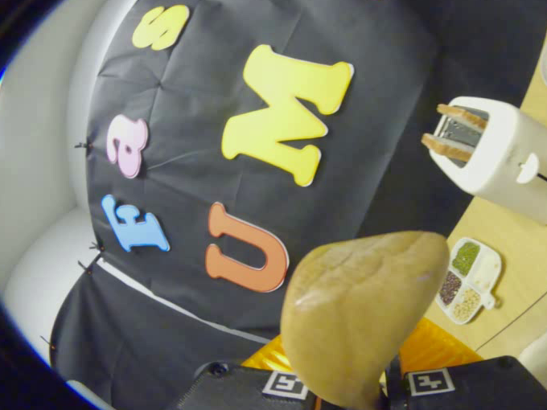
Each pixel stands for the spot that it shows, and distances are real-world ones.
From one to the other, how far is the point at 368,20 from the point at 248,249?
31.15 inches

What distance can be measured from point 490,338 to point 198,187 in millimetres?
840

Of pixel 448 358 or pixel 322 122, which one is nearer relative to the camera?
pixel 448 358

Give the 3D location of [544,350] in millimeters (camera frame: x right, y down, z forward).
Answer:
(282, 205, 120)

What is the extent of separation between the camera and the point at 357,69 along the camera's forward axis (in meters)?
0.505

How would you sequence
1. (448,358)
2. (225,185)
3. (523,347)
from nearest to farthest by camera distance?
(448,358) → (523,347) → (225,185)

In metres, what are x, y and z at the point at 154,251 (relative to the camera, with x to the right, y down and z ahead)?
(-0.474, 0.195, 0.917)

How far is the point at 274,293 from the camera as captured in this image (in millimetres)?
789

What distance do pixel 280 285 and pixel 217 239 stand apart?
0.848 ft

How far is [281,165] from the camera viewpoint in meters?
0.687

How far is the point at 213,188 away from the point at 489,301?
759 mm

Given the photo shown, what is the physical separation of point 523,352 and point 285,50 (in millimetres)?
838

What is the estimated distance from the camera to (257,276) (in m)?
0.812

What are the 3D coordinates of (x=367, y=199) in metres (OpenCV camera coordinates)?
(0.235, -0.015, 0.622)

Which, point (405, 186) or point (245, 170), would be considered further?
point (245, 170)

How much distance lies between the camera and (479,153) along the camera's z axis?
220mm

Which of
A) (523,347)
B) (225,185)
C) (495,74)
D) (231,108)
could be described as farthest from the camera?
(225,185)

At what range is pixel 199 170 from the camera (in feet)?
2.577

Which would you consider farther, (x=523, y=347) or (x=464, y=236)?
(x=464, y=236)

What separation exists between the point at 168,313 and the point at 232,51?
1.033 metres

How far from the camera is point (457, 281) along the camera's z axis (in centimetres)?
37.8

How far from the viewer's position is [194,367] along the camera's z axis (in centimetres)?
88.0

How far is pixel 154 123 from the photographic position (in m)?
0.792
